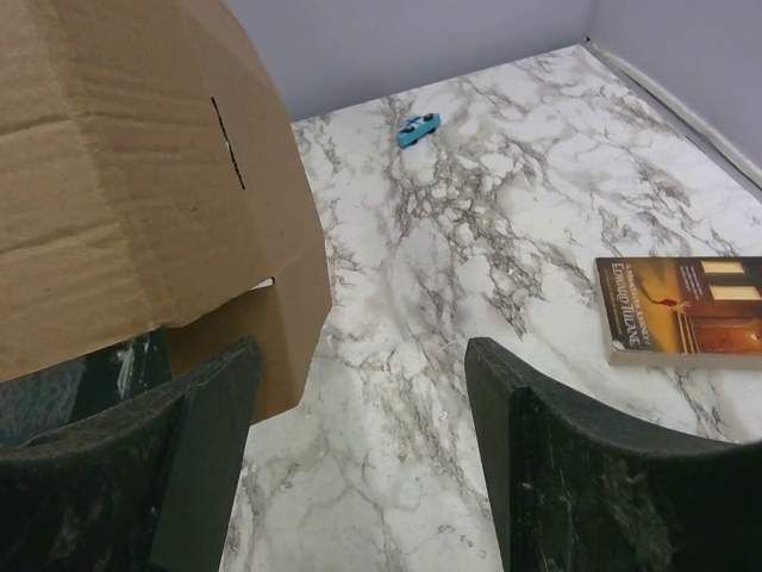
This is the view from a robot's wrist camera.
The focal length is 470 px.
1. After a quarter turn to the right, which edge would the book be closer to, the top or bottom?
bottom
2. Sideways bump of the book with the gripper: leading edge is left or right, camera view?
right
